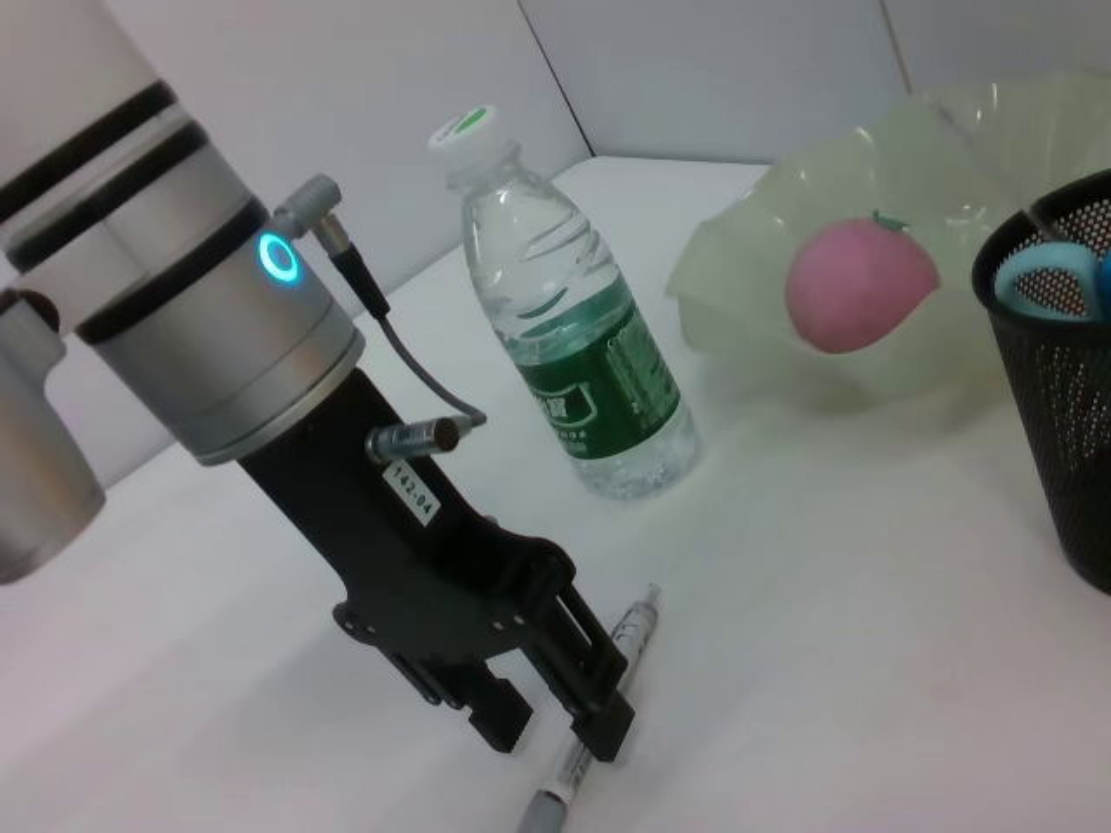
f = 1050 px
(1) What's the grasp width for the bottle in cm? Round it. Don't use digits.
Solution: six centimetres
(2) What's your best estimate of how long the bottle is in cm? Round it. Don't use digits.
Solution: eighteen centimetres
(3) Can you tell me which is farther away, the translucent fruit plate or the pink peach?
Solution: the translucent fruit plate
